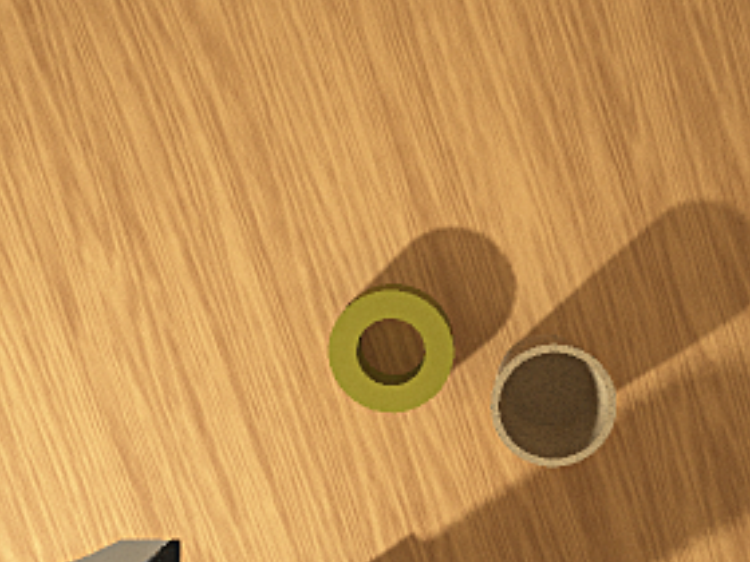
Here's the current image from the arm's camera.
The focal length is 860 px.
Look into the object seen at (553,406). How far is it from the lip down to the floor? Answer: 3.5 cm
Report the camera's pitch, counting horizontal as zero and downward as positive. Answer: 79°
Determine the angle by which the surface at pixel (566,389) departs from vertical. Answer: 90°
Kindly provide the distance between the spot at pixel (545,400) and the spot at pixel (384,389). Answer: 7.8 cm
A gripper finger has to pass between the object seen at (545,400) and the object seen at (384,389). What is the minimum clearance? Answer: 2.1 cm
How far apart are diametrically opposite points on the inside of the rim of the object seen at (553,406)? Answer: 4.8 cm
